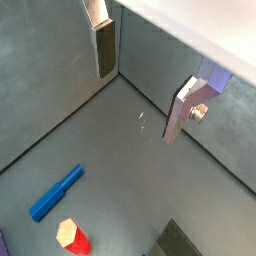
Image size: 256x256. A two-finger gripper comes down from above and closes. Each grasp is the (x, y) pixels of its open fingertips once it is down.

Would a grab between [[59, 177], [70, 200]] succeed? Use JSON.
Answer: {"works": true}

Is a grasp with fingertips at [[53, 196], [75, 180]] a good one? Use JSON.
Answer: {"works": false, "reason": "too_narrow"}

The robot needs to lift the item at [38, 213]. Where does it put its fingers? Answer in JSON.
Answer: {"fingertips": [[47, 182], [66, 212]]}

